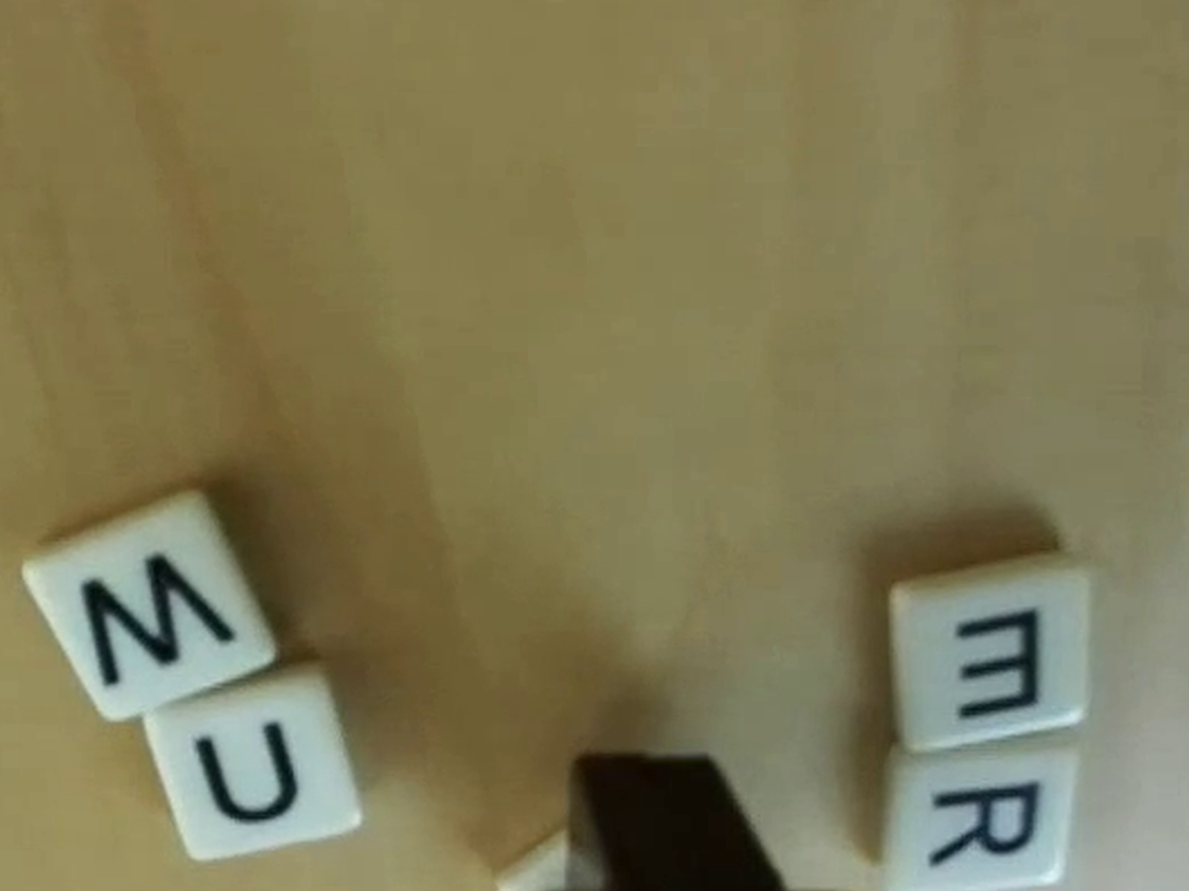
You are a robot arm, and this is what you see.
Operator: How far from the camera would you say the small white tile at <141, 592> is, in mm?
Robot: approx. 155mm
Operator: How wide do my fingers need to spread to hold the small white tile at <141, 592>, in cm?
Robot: approx. 1.8cm
